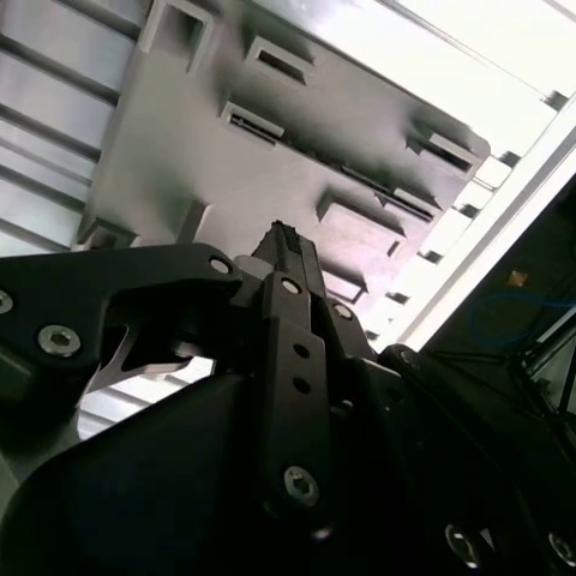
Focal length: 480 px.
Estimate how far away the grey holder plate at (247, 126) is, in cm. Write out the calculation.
Physical span ≈ 20.4 cm
Edge pixels: (122, 95), (441, 213)
Span in the image = sqrt((441 - 122)^2 + (213 - 95)^2) = 340 px
Depth = focal length * physical span / span in the image = 480 * 20.4 / 340 = 28.8 cm
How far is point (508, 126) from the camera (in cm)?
28.6
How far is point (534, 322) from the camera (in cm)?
129.5
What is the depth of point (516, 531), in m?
0.079
